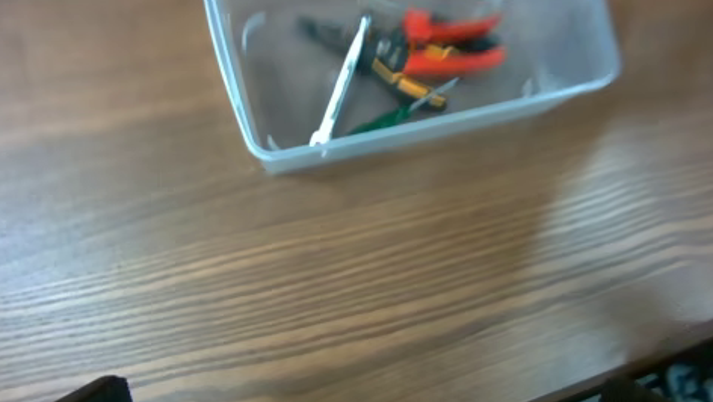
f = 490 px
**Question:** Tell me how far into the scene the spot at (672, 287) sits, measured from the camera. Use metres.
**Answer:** 0.480m from the camera.

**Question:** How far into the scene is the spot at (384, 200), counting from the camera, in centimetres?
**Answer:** The camera is 45.5cm from the spot at (384, 200).

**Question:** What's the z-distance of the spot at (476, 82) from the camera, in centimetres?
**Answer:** Maybe 48.8cm.

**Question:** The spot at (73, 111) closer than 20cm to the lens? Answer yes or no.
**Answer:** no

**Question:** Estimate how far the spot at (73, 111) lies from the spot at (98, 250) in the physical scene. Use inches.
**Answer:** Roughly 4.9in.

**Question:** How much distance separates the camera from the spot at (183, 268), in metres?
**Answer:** I'd say 0.421m.

